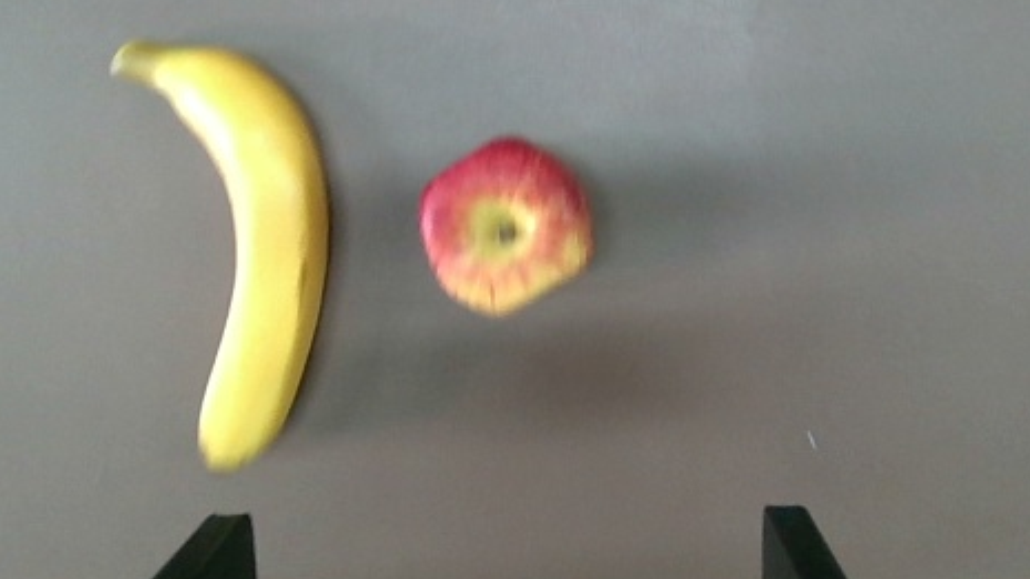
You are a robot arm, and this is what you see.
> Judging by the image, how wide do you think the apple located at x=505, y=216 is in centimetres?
7.0 centimeters
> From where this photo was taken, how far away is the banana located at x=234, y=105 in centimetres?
35.2 centimeters
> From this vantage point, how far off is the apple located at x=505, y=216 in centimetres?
34.7 centimeters
